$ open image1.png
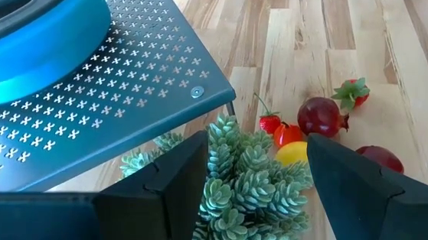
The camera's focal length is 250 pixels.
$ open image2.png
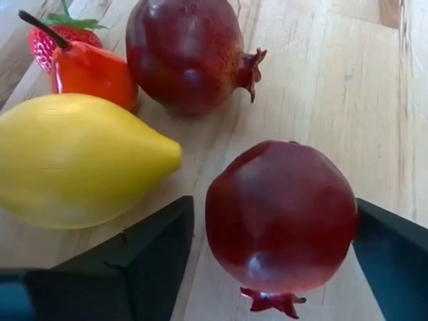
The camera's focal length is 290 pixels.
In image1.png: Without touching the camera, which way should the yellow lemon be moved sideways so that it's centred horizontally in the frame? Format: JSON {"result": "left"}
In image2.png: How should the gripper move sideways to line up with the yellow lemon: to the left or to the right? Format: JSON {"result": "left"}
